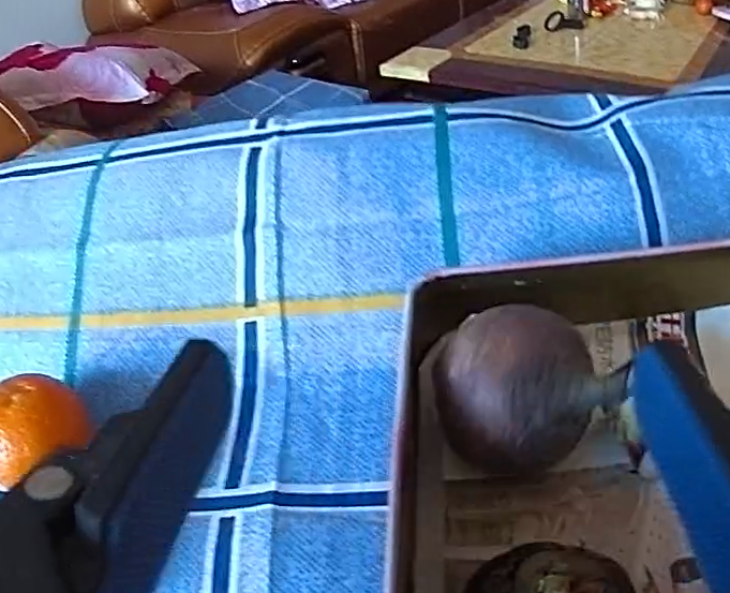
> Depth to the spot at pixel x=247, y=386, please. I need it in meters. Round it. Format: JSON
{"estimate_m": 0.24}
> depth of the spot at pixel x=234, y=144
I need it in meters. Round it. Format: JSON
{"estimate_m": 0.28}
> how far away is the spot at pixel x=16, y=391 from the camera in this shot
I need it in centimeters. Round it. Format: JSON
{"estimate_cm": 21}
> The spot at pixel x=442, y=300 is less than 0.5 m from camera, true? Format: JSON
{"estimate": true}
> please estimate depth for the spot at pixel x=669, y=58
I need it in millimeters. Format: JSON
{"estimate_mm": 1255}
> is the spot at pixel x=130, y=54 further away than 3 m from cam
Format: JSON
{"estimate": false}
